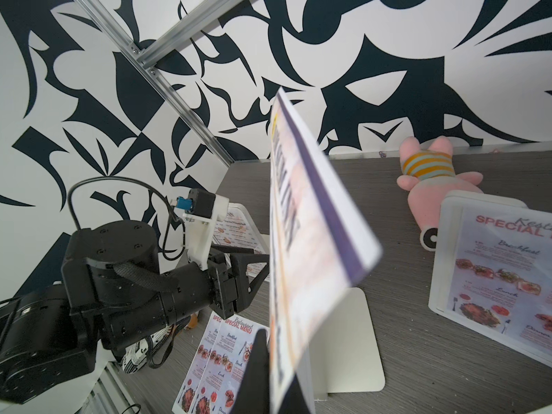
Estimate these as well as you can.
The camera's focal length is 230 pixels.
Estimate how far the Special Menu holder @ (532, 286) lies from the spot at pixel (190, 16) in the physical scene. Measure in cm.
67.3 cm
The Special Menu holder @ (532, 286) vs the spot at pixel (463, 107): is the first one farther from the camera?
no
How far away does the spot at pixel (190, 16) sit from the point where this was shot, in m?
0.485 m
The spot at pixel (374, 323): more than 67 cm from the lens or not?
no
